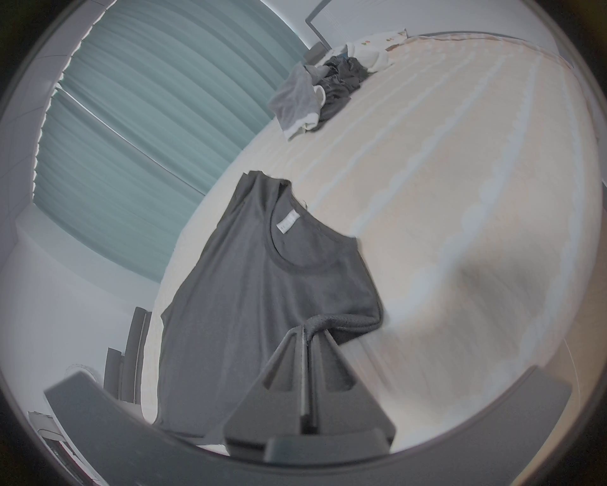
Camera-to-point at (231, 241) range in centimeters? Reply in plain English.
The distance from the camera to the point at (231, 241) is 30.7 cm.
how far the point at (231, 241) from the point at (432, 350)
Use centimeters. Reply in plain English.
Going straight from the point at (231, 241) to the point at (432, 350) covers 32.7 cm.
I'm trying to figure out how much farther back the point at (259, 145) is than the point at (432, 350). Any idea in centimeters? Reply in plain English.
The depth offset of the point at (259, 145) relative to the point at (432, 350) is 63.6 cm.
